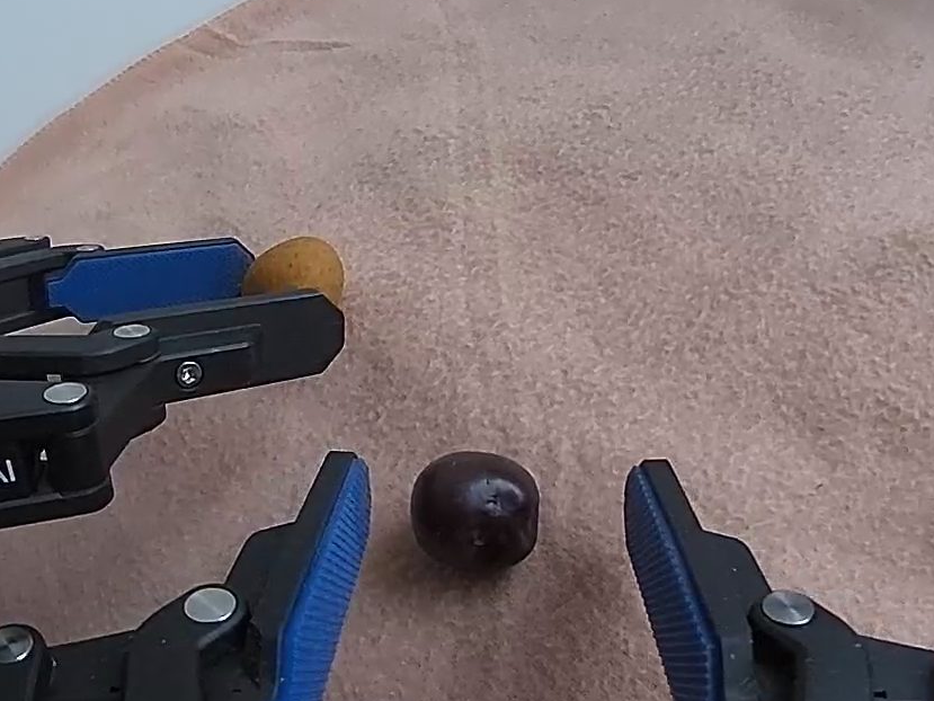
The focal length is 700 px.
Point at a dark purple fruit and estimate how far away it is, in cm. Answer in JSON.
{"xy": [476, 504], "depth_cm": 12.3}
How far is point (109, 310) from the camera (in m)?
0.17
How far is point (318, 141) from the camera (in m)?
0.24
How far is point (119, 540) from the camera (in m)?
0.15
